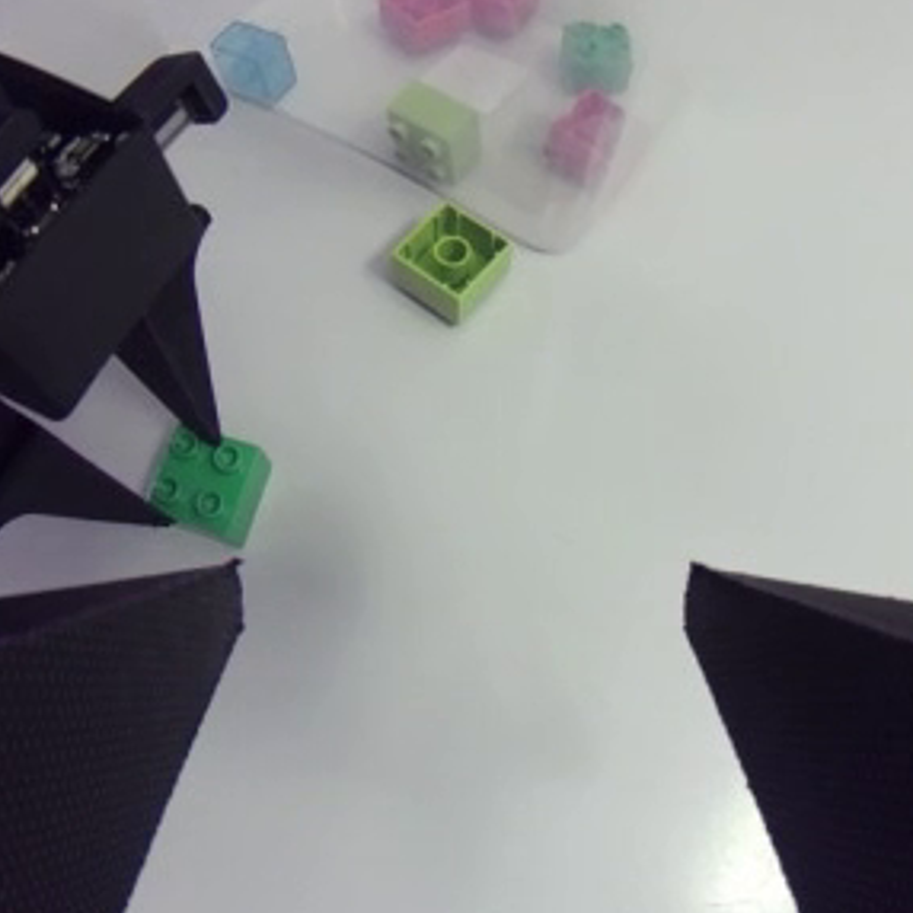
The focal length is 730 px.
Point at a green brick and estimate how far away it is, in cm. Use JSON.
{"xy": [215, 477], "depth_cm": 22.4}
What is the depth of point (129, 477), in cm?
24.1
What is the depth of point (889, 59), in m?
0.353
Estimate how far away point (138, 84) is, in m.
0.165
